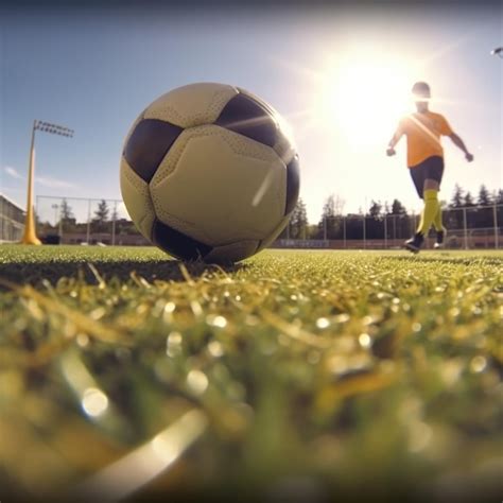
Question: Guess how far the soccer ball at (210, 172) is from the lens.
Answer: 73.2 centimeters

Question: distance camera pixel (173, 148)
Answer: 73.8 centimeters

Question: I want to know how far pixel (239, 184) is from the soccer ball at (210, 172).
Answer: 3.7 centimeters

